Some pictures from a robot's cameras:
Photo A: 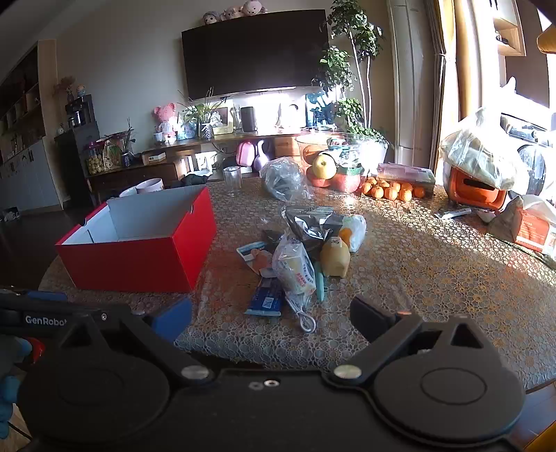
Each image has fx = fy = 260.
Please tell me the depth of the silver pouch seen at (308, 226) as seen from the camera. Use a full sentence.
The silver pouch seen at (308, 226) lies at roughly 18.0 inches from the camera.
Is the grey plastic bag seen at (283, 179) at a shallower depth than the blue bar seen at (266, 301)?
No.
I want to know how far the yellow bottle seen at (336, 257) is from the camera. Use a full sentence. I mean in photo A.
Looking through the camera, the yellow bottle seen at (336, 257) is about 15.5 inches away.
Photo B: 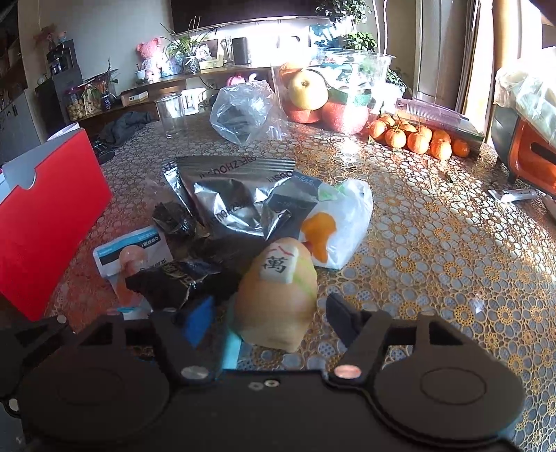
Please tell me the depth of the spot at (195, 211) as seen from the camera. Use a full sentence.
The spot at (195, 211) appears at a camera distance of 7.5 inches.
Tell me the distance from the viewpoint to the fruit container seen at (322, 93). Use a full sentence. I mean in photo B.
The z-distance from the camera to the fruit container seen at (322, 93) is 14.2 inches.
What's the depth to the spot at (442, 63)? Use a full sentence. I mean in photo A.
The estimated depth of the spot at (442, 63) from the camera is 42.3 inches.
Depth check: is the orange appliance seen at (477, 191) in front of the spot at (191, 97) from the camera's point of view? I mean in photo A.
Yes.
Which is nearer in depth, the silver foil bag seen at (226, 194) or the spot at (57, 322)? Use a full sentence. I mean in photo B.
Between the silver foil bag seen at (226, 194) and the spot at (57, 322), the one that comes first in depth is the spot at (57, 322).
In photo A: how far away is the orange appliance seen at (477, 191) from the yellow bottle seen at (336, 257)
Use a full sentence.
The 3D distance between the yellow bottle seen at (336, 257) and the orange appliance seen at (477, 191) comes to 19.4 inches.
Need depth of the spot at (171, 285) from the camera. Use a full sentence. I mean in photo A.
Relative to the camera, the spot at (171, 285) sits at a depth of 15.5 inches.
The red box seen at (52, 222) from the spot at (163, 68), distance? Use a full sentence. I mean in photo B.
As the crow flies, the red box seen at (52, 222) to the spot at (163, 68) is 81.8 inches.
